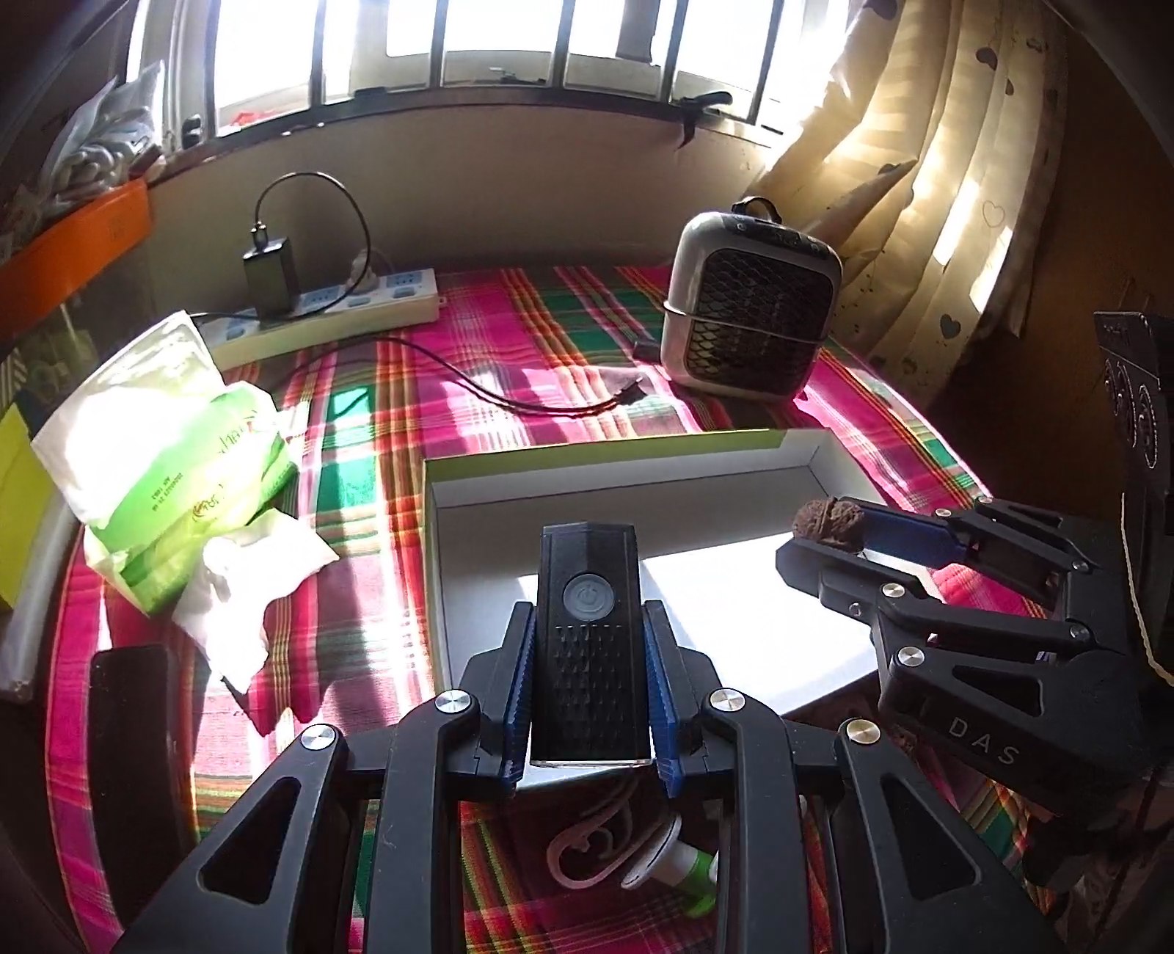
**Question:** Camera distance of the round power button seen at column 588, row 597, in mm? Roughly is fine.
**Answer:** 112 millimetres

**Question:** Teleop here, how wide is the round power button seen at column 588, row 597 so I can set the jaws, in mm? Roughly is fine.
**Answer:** 12 millimetres

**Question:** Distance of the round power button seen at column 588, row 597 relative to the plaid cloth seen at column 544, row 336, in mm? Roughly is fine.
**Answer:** 292 millimetres

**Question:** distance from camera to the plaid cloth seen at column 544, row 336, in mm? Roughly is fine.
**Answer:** 355 millimetres

